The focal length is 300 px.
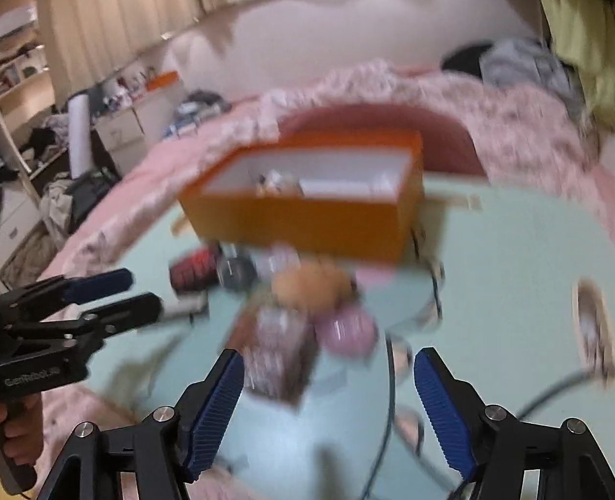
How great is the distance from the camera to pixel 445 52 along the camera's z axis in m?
0.992

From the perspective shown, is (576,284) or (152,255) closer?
(576,284)

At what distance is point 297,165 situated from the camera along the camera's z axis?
0.363m

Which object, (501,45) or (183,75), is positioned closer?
(501,45)

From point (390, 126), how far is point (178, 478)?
394 mm

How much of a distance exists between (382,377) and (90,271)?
0.527m

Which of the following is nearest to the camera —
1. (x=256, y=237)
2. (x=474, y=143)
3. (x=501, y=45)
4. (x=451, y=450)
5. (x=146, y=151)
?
(x=451, y=450)

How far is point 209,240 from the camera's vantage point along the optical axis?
0.336 m

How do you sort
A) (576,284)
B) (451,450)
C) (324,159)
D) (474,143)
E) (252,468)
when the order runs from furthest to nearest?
(474,143), (324,159), (576,284), (252,468), (451,450)

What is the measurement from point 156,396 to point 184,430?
0.552 ft

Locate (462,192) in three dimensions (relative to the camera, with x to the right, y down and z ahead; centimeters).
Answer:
(17.1, -6.7, 29.8)

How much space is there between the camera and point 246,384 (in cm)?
16.7

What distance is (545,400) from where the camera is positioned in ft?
0.397

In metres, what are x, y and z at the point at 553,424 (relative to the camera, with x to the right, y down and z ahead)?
(0.143, 0.100, 0.107)

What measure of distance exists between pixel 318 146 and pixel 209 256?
0.175m

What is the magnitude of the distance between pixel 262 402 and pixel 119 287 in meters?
0.140

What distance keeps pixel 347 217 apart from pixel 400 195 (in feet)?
0.142

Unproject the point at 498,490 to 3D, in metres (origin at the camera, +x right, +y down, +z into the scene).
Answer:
(0.039, 0.049, 0.037)

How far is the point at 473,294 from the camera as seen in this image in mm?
197

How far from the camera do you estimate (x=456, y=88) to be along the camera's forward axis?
2.689 feet

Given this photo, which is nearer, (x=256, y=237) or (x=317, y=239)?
(x=317, y=239)

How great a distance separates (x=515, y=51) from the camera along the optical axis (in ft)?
2.238

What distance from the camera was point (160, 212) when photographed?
0.534 metres
